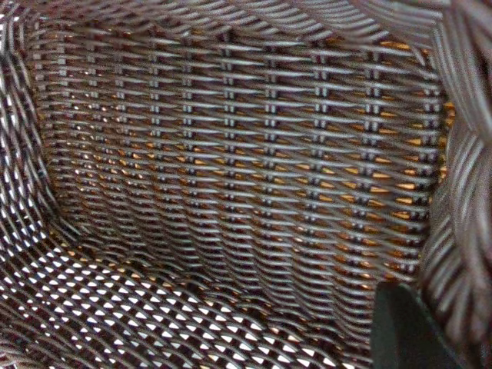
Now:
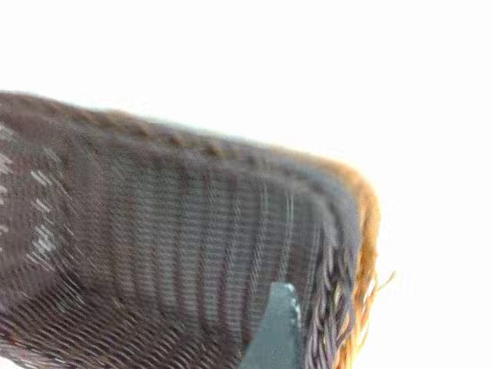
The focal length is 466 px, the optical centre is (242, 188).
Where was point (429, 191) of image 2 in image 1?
out of view
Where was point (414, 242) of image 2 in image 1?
out of view
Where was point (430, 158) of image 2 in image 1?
out of view
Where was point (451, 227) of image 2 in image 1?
out of view
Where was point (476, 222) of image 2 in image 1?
out of view
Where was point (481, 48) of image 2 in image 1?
out of view
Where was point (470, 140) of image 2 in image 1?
out of view
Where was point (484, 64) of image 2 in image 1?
out of view
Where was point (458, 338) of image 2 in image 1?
out of view
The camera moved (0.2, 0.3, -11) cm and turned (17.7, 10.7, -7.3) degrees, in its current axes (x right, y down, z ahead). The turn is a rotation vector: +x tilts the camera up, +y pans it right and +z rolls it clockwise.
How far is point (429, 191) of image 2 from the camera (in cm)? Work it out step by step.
Match in image 1: out of view, so can't triangulate
Depth ~ 38.2 cm
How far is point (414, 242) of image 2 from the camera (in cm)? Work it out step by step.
Match in image 1: out of view, so can't triangulate
Depth ~ 38.7 cm
